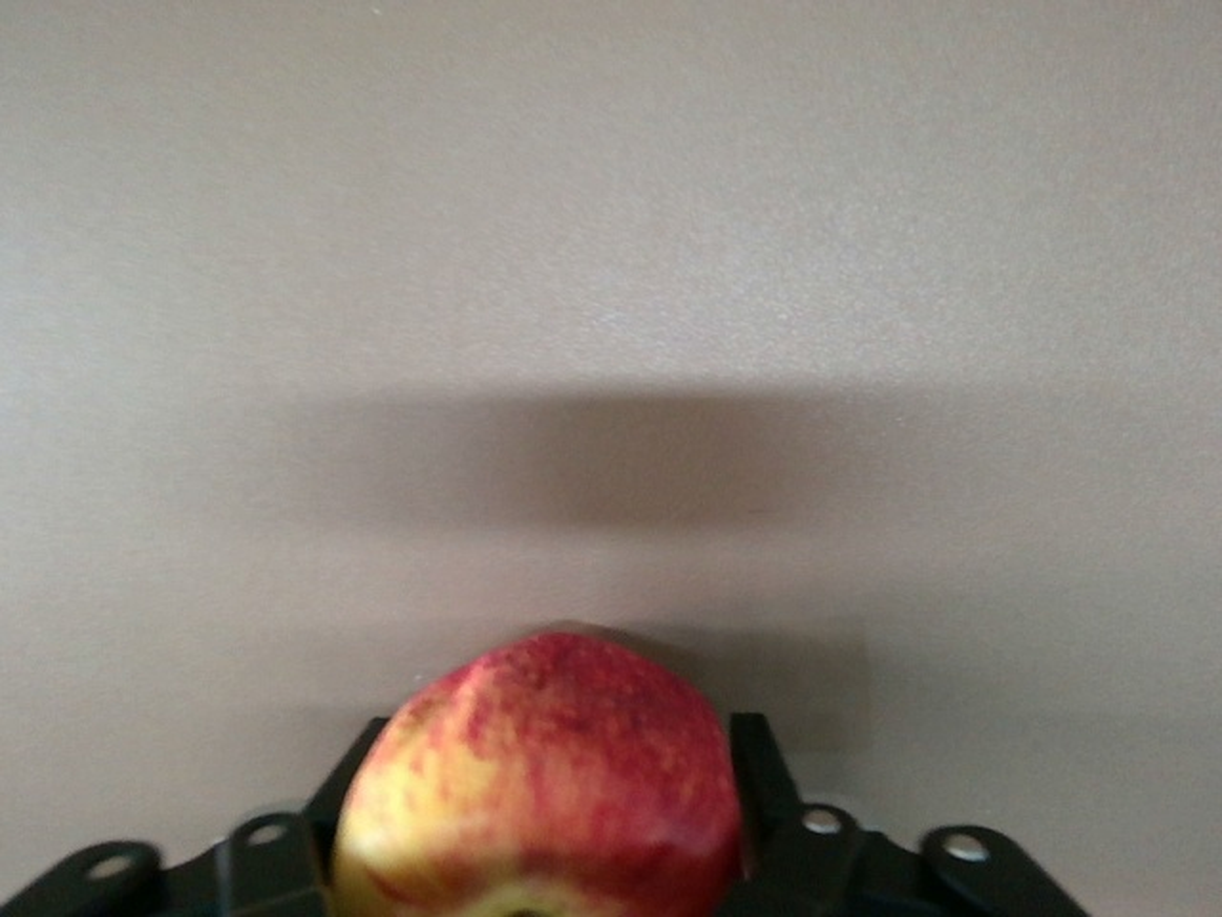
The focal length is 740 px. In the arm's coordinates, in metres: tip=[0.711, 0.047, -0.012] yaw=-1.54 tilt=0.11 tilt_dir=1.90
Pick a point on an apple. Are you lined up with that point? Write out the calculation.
Apple: at (547, 786)
Where the gripper would land: (570, 746)
Offset right in the image ≈ 0.007 m (as if seen from straight overhead; perspective puts the point's pixel left of the landing spot)
Offset up in the image ≈ 0.022 m (as if seen from straight overhead; perspective puts the point's pixel below the landing spot)
Image right, in the arm's axes = (cos(yaw), sin(yaw)) = (cos(-1.54), sin(-1.54)) = (0.031, -1.000)
Image up, in the arm's axes = (-sin(yaw), cos(yaw)) = (1.000, 0.031)
Move = offset right × image right + offset up × image up = 0.007 × (0.031, -1.000) + 0.022 × (1.000, 0.031) = (0.022, -0.006) m
New position = tip + move = (0.711, 0.047) + (0.022, -0.006) = (0.733, 0.041) m
Distance to move = √(0.022² + (-0.006)²) = 0.023 m
Lined up (within 0.02 m)? 0.023 ≥ 0.02, so no
